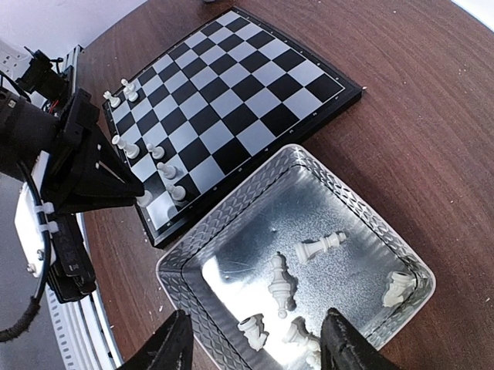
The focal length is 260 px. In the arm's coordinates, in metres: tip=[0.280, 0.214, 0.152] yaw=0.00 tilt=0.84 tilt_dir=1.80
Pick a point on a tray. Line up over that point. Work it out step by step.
Tray: at (214, 275)
Where the gripper would land: (294, 302)
Gap right in the picture ≈ -0.076 m
Gap up in the picture ≈ 0.027 m
Picture right, in the arm's axes = (cos(yaw), sin(yaw)) = (cos(0.00), sin(0.00)) = (1.000, 0.000)
Picture up, in the arm's axes = (-sin(yaw), cos(yaw)) = (0.000, 1.000)
Move = gap right × picture right + gap up × picture up = -0.076 × (1.000, 0.000) + 0.027 × (0.000, 1.000) = (-0.076, 0.027) m
New position = tip + move = (0.280, 0.214) + (-0.076, 0.027) = (0.204, 0.241) m
Distance to move = √((-0.076)² + 0.027²) = 0.081 m
Lined up before the move (within 0.02 m)? 0.081 ≥ 0.02, so no
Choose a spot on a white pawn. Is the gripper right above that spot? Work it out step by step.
White pawn: at (306, 250)
Where the gripper would land: (294, 302)
Gap right in the picture ≈ 0.014 m
Gap up in the picture ≈ 0.045 m
Picture right, in the arm's axes = (cos(yaw), sin(yaw)) = (cos(0.00), sin(0.00)) = (1.000, 0.000)
Picture up, in the arm's axes = (-sin(yaw), cos(yaw)) = (0.000, 1.000)
Move = gap right × picture right + gap up × picture up = 0.014 × (1.000, 0.000) + 0.045 × (0.000, 1.000) = (0.014, 0.045) m
New position = tip + move = (0.280, 0.214) + (0.014, 0.045) = (0.294, 0.259) m
Distance to move = √(0.014² + 0.045²) = 0.047 m
Lined up (within 0.02 m)? 0.047 ≥ 0.02, so no
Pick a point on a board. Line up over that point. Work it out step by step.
Board: at (237, 92)
Where the gripper would land: (294, 302)
Gap right in the picture ≈ -0.048 m
Gap up in the picture ≈ 0.230 m
Picture right, in the arm's axes = (cos(yaw), sin(yaw)) = (cos(0.00), sin(0.00)) = (1.000, 0.000)
Picture up, in the arm's axes = (-sin(yaw), cos(yaw)) = (0.000, 1.000)
Move = gap right × picture right + gap up × picture up = -0.048 × (1.000, 0.000) + 0.230 × (0.000, 1.000) = (-0.048, 0.230) m
New position = tip + move = (0.280, 0.214) + (-0.048, 0.230) = (0.232, 0.444) m
Distance to move = √((-0.048)² + 0.230²) = 0.235 m
Lined up before the move (within 0.02 m)? 0.235 ≥ 0.02, so no
